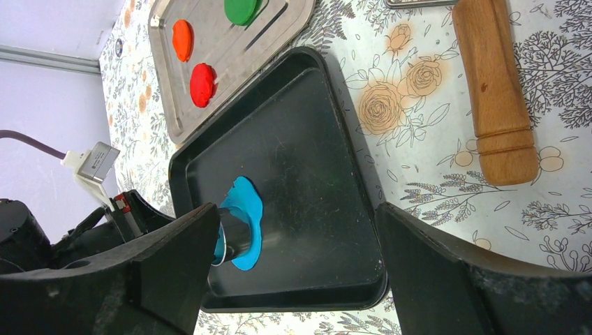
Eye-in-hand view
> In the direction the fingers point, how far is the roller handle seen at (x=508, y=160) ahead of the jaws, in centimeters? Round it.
Roughly 3 centimeters.
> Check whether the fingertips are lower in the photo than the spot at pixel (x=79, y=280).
No.
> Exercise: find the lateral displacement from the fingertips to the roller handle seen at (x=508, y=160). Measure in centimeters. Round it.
Best guess: 12 centimeters right.
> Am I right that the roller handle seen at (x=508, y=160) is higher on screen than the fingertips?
Yes.
